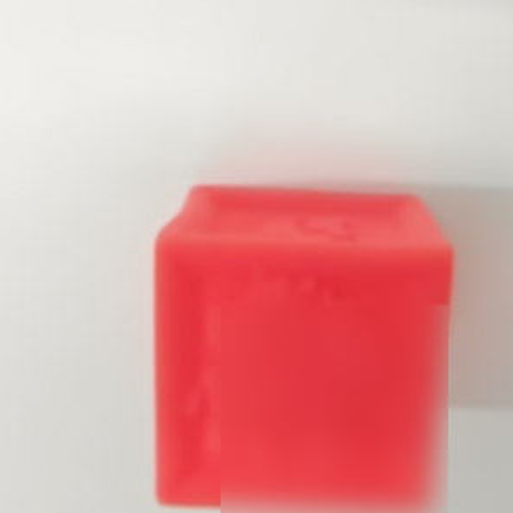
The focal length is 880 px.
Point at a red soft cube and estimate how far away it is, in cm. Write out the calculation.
Pixel: (302, 300)
Opposite edges: (156, 345), (445, 350)
Size in the image = sqrt((445 - 156)^2 + (350 - 345)^2) = 289 px
True size: about 5.3 cm
Distance = focal length * true size / size in the image = 880 * 5.3 / 289 = 16.1 cm
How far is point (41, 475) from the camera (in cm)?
22.6
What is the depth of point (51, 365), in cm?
21.7
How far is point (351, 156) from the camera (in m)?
0.203
